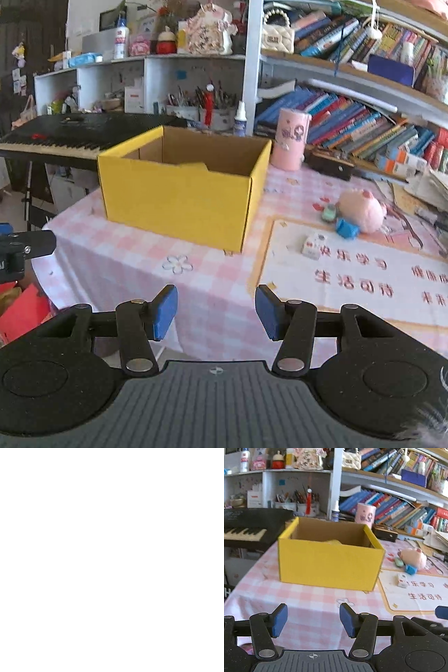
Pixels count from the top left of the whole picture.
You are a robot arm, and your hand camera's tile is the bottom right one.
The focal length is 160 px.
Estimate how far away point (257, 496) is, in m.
0.870
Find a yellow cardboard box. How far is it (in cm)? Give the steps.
Location: (330, 562)
Opposite edges: (277, 547), (383, 560)
Size in pixels = sqrt((383 - 277)^2 + (560 - 547)^2) = 107 px
Physical size ≈ 23.6 cm
Depth = focal length * physical size / size in pixels = 160 * 23.6 / 107 = 35.3 cm
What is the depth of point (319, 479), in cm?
93.6
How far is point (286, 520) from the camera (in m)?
0.730
